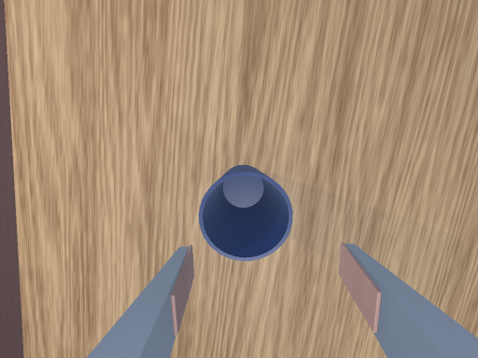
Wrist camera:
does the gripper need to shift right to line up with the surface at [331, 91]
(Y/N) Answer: Y
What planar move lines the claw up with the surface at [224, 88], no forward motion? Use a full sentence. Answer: For a straight-on approach to the surface at [224, 88], shift the end effector 1.1 in to the left and 3.4 in up.
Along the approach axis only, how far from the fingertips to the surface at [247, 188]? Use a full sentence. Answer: Projected onto the approach axis, the distance from the fingertips to the surface at [247, 188] comes to 7.0 in.
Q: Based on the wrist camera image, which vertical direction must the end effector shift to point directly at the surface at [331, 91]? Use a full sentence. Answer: In the wrist camera image, pointing straight at the surface at [331, 91] requires the gripper to move up.
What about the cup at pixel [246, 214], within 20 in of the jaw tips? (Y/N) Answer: Y
